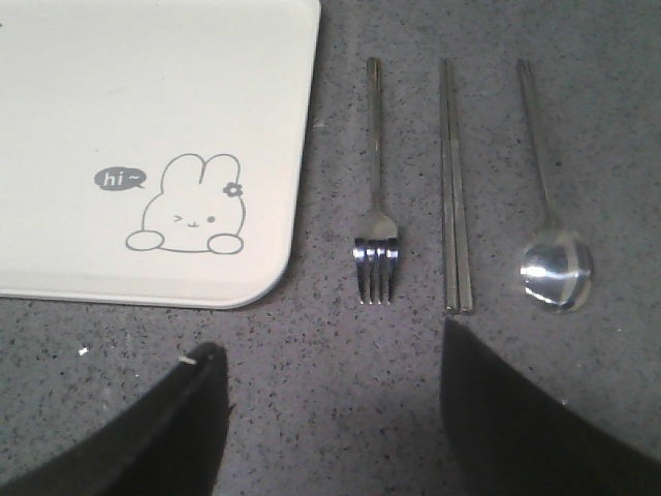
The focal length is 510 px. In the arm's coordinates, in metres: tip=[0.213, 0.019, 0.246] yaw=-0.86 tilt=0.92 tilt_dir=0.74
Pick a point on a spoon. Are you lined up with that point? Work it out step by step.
Spoon: pixel (556, 262)
Where the gripper would land if lowered straight down: (352, 466)
Error right in the image ≈ 0.113 m
Error up in the image ≈ 0.099 m
Image right, in the arm's axes = (cos(yaw), sin(yaw)) = (cos(-0.86), sin(-0.86)) = (0.652, -0.758)
Image up, in the arm's axes = (-sin(yaw), cos(yaw)) = (0.758, 0.652)
Move = error right × image right + error up × image up = 0.113 × (0.652, -0.758) + 0.099 × (0.758, 0.652) = (0.149, -0.021) m
Target = tip + move = (0.213, 0.019) + (0.149, -0.021) = (0.362, -0.002) m
Distance to move = √(0.149² + (-0.021)²) = 0.150 m
Lined up (within 0.02 m)? 0.150 ≥ 0.02, so no
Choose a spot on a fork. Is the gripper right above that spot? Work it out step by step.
Fork: pixel (375, 247)
Where the gripper would land if lowered straight down: (352, 466)
Error right in the image ≈ 0.017 m
Error up in the image ≈ 0.111 m
Image right, in the arm's axes = (cos(yaw), sin(yaw)) = (cos(-0.86), sin(-0.86)) = (0.652, -0.758)
Image up, in the arm's axes = (-sin(yaw), cos(yaw)) = (0.758, 0.652)
Move = error right × image right + error up × image up = 0.017 × (0.652, -0.758) + 0.111 × (0.758, 0.652) = (0.095, 0.059) m
Target = tip + move = (0.213, 0.019) + (0.095, 0.059) = (0.308, 0.078) m
Distance to move = √(0.095² + 0.059²) = 0.112 m
Lined up (within 0.02 m)? 0.112 ≥ 0.02, so no
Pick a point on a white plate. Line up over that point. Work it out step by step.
White plate: pixel (152, 116)
Where the gripper would land if lowered straight down: (352, 466)
Error right in the image ≈ -0.126 m
Error up in the image ≈ 0.215 m
Image right, in the arm's axes = (cos(yaw), sin(yaw)) = (cos(-0.86), sin(-0.86)) = (0.652, -0.758)
Image up, in the arm's axes = (-sin(yaw), cos(yaw)) = (0.758, 0.652)
Move = error right × image right + error up × image up = -0.126 × (0.652, -0.758) + 0.215 × (0.758, 0.652) = (0.081, 0.236) m
Target = tip + move = (0.213, 0.019) + (0.081, 0.236) = (0.294, 0.255) m
Distance to move = √(0.081² + 0.236²) = 0.250 m
Lined up to begin with (within 0.02 m)? 0.250 ≥ 0.02, so no
